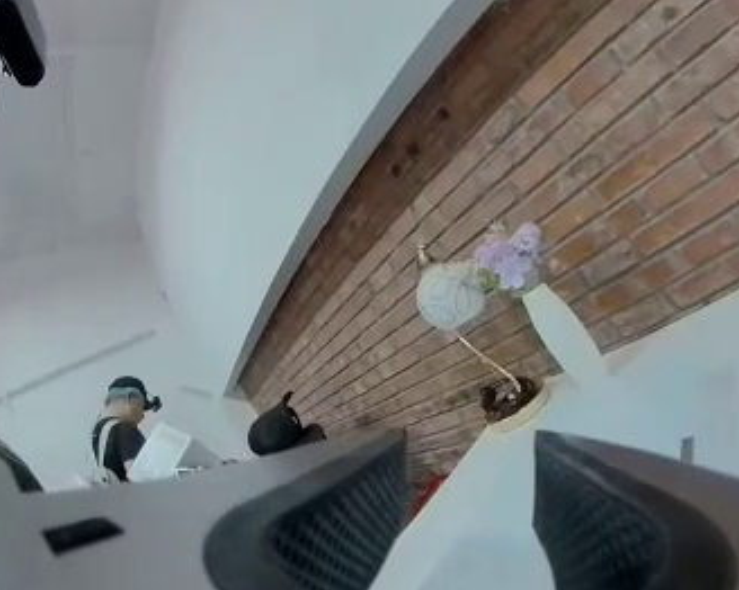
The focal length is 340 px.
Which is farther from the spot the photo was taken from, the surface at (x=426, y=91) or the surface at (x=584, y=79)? the surface at (x=426, y=91)
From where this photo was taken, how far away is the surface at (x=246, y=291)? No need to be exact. 145 cm
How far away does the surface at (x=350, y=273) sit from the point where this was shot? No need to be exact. 114 cm
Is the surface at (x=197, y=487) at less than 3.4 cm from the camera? no
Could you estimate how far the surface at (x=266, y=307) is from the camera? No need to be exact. 148 cm
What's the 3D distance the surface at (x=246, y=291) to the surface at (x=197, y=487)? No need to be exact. 145 cm
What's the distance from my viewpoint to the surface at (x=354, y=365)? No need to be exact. 133 cm
